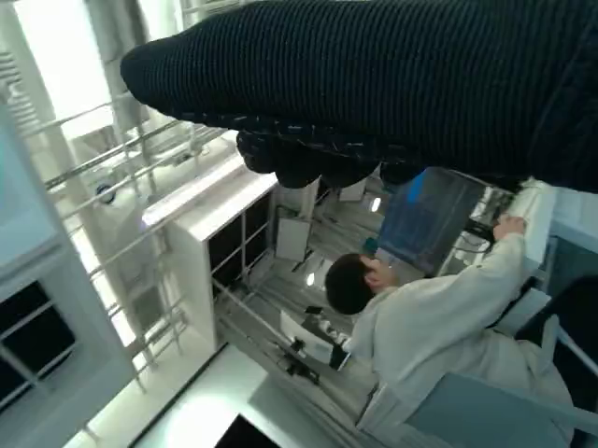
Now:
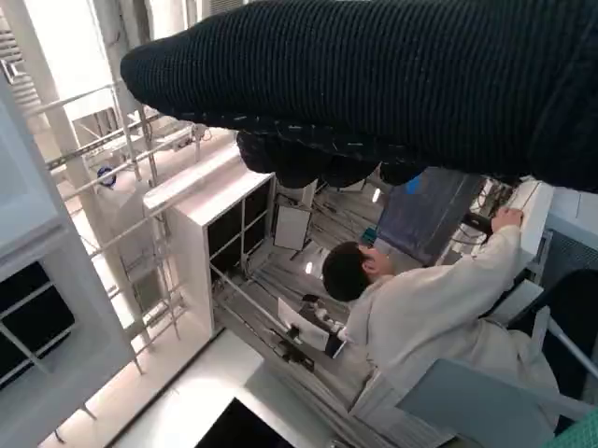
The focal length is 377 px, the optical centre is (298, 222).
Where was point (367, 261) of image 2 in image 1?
[370, 273]
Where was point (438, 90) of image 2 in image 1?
on the gripper
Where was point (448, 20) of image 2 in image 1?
on the gripper
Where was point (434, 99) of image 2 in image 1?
on the gripper
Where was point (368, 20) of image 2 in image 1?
on the gripper
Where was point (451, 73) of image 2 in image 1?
on the gripper
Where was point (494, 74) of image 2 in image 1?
on the gripper
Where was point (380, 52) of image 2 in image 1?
on the gripper
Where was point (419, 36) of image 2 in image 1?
on the gripper
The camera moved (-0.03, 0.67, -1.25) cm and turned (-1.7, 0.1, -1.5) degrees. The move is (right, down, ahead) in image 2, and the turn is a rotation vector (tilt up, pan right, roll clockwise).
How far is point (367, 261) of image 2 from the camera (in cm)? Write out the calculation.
Match in image 1: (370, 273)
Lens distortion: small
With the camera's turn undone = (370, 273) rotated by (1.7, -0.1, 1.5) degrees = (368, 263)
Disparity in y = 263 − 261 = 2 px, too small to triangulate
Estimated depth ≈ 122.0 cm
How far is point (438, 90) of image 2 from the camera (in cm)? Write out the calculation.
Match in image 1: it moves with the camera, so can't triangulate
Estimated depth ≈ 5.8 cm
